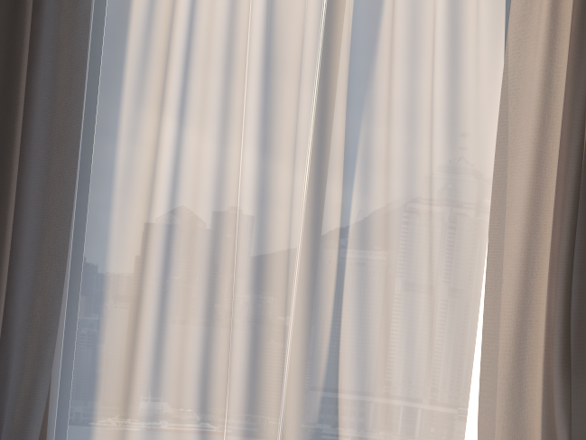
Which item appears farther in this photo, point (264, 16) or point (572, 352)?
point (572, 352)

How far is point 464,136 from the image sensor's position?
286 centimetres

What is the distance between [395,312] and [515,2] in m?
1.21

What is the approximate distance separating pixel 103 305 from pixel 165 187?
433mm

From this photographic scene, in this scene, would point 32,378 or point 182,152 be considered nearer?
point 32,378

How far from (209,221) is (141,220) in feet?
0.74

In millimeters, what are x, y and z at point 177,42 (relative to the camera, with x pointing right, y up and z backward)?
(-375, 579, -2654)

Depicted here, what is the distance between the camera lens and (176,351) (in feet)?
8.67

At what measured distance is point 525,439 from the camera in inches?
113

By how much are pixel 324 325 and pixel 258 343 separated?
0.77ft

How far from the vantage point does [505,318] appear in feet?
9.60

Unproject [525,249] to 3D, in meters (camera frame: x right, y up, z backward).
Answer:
(0.87, -0.11, -2.92)

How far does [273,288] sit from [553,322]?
1.09 meters

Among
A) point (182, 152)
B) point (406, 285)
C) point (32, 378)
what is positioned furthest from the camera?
point (406, 285)

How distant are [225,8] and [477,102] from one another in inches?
37.7

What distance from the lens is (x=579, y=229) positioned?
2952 mm

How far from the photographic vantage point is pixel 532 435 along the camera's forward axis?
2.86 metres

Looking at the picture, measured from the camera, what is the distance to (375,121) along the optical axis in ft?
9.08

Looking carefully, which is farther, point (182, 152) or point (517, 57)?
point (517, 57)

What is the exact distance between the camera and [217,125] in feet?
8.70

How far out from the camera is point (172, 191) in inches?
104

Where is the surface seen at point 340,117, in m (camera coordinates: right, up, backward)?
(0.16, 0.35, -2.71)

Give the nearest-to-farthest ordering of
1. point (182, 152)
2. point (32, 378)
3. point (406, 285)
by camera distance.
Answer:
point (32, 378), point (182, 152), point (406, 285)
